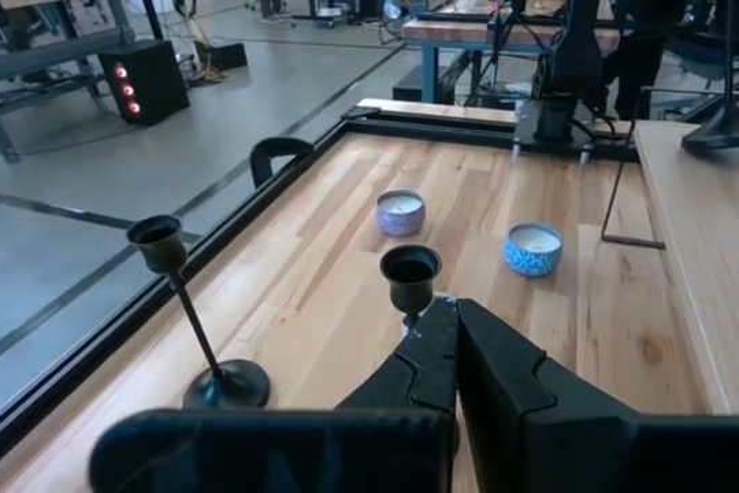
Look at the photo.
[request] Sideways, where's the small black metal candlestick holder at pixel (233, 388) compared to the fingertips?
[reply] Left by 16.0 cm.
[request] vertical offset of the small black metal candlestick holder at pixel (233, 388) from the tool axis in the end effector's frame?
[reply] Down by 17.6 cm.
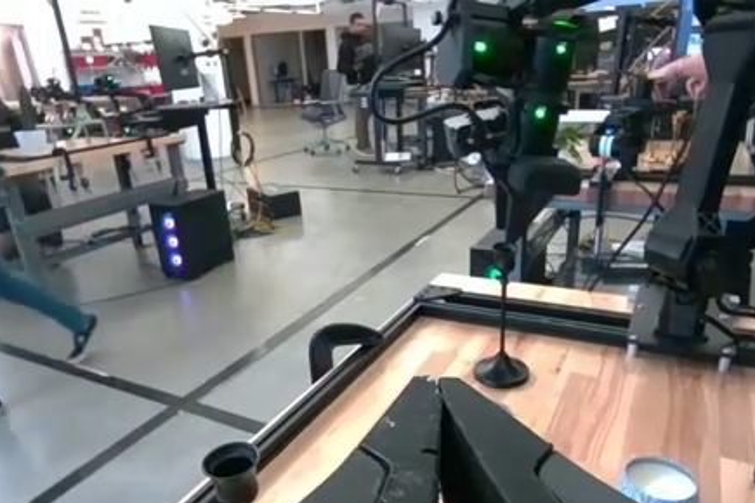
[request] Sideways, where's the small black metal candlestick holder at pixel (233, 458) compared to the fingertips?
[reply] Left by 10.2 cm.
[request] vertical offset of the small black metal candlestick holder at pixel (233, 458) from the tool axis in the end effector's frame?
[reply] Down by 13.6 cm.
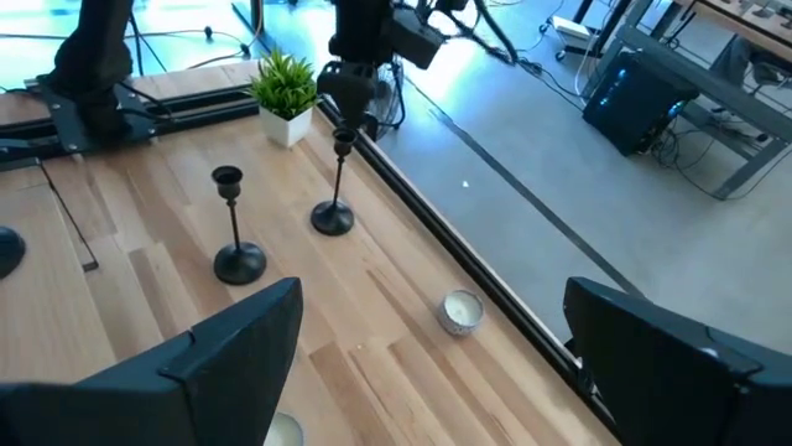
[request] Sideways, where's the candle holder at pixel (12, 243) compared to the fingertips?
[reply] Left by 35.4 cm.
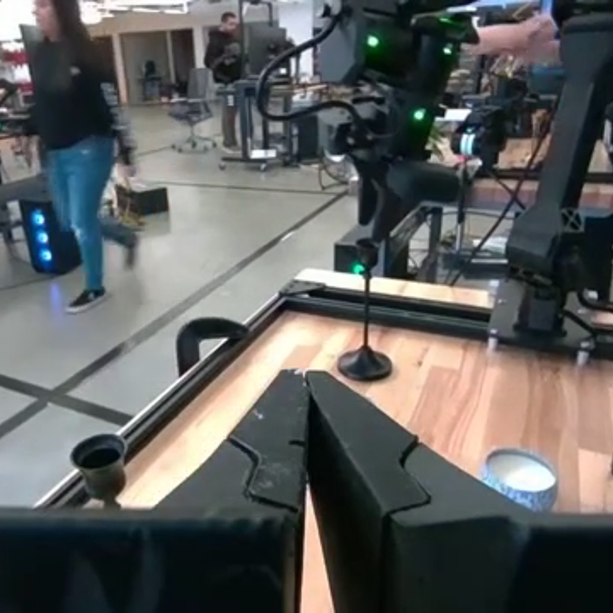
[request] Sideways, where's the small black metal candlestick holder at pixel (101, 450) compared to the fingertips?
[reply] Left by 10.4 cm.
